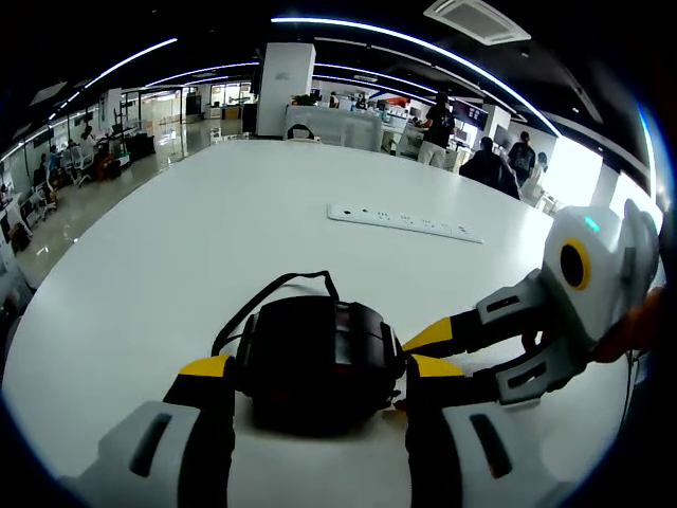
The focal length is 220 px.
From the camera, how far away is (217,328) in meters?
0.162

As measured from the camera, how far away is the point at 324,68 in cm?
461.6

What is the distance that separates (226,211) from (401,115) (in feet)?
19.576

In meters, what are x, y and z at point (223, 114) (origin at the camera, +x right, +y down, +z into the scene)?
(-2.835, -3.747, 4.572)

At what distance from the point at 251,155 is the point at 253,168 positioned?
14.9 centimetres

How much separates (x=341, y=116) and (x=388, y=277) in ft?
2.915

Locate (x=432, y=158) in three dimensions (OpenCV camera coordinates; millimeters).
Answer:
(1318, -1271, 2495)

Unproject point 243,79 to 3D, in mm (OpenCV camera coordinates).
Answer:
(-2240, -4548, 4113)

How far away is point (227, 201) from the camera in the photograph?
33.4 cm

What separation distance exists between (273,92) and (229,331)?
5.577 meters

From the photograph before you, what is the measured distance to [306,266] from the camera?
239 millimetres

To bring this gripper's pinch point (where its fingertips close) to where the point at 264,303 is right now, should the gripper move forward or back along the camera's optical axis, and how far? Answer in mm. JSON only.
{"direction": "forward", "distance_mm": 76}

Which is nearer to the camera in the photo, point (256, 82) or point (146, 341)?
point (146, 341)

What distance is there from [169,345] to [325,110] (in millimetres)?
1006

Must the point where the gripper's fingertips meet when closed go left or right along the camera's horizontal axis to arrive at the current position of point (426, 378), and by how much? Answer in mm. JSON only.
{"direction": "right", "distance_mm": 37}

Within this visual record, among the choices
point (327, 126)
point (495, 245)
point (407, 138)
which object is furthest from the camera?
point (407, 138)

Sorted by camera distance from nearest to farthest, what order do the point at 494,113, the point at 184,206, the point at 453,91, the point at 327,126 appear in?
the point at 184,206, the point at 327,126, the point at 494,113, the point at 453,91

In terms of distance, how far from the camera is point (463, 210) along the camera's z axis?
476 millimetres

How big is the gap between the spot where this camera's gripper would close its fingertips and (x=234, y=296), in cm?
12.1

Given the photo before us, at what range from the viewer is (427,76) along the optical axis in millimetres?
4243

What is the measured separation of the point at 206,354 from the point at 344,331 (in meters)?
0.124

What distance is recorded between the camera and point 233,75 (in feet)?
13.084

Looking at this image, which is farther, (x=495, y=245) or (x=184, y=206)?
(x=495, y=245)

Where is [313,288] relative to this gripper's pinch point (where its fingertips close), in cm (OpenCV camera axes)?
(-2.0, -2.7, 9.9)

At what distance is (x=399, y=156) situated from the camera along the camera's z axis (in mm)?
2802

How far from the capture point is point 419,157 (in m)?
2.572

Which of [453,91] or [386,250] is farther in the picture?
[453,91]
